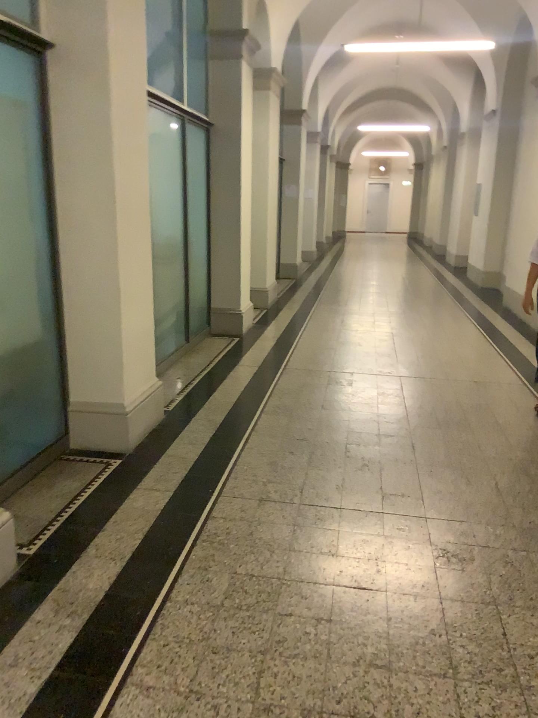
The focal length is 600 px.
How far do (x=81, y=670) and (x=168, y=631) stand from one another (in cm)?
31

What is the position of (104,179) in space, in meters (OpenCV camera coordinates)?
(-0.87, -0.91, 3.16)

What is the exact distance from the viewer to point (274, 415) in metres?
4.12

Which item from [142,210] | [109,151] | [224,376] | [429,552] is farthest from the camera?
[224,376]

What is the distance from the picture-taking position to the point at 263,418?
4.06 metres

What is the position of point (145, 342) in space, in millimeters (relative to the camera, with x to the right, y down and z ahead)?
(-768, -56, 3742)

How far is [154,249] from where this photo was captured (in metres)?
3.72

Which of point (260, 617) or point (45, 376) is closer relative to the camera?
point (260, 617)

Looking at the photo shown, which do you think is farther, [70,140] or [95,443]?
[95,443]

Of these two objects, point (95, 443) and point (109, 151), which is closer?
point (109, 151)

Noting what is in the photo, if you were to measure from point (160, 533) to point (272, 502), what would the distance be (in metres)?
0.59

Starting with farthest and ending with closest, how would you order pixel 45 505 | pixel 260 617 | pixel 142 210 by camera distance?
pixel 142 210 > pixel 45 505 > pixel 260 617

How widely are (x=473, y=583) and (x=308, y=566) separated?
0.65 meters

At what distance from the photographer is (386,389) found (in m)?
4.74

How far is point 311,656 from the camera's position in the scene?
6.39ft

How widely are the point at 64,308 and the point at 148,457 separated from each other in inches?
38.4

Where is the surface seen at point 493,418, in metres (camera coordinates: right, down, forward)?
(1.58, 0.47, 4.18)

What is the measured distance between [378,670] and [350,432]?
2.04 m

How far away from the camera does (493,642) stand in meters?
2.04

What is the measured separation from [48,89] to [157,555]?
2.39 m

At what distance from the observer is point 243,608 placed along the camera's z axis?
2166 millimetres

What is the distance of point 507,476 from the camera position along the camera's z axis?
3.26 m

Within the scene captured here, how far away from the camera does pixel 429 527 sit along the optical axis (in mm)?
2738
